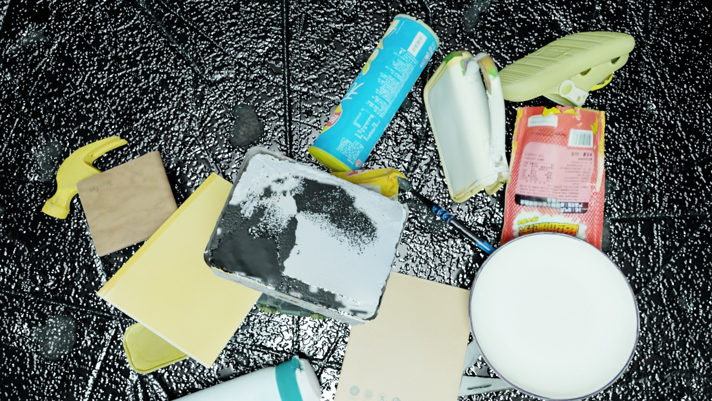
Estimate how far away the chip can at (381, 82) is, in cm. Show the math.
Opposite edges: (424, 22), (328, 168)
True size parallel to the image plane ≈ 22.4 cm
Size in pixels = √((424 − 328)² + (168 − 22)²) = 175 px
Focal length ≈ 510 px
Distance = focal length × true size ÷ size in pixels = 510 × 22.4 ÷ 175 = 65.3 cm
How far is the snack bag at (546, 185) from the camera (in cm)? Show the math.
Opposite edges: (557, 105), (557, 232)
True size parallel to the image plane ≈ 16.0 cm
Size in pixels = 232 − 105 = 127 px
Distance = focal length × true size ÷ size in pixels = 510 × 16.0 ÷ 127 = 64.3 cm
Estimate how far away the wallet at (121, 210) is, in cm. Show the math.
Opposite edges: (86, 220), (171, 188)
True size parallel to the image plane ≈ 11.2 cm
Size in pixels = √((171 − 86)² + (220 − 188)²) = 91 px
Distance = focal length × true size ÷ size in pixels = 510 × 11.2 ÷ 91 = 62.8 cm
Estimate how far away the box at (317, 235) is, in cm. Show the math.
Opposite edges: (224, 204), (391, 268)
True size parallel to the image plane ≈ 19.8 cm
Size in pixels = √((391 − 224)² + (268 − 204)²) = 179 px
Distance = focal length × true size ÷ size in pixels = 510 × 19.8 ÷ 179 = 56.4 cm
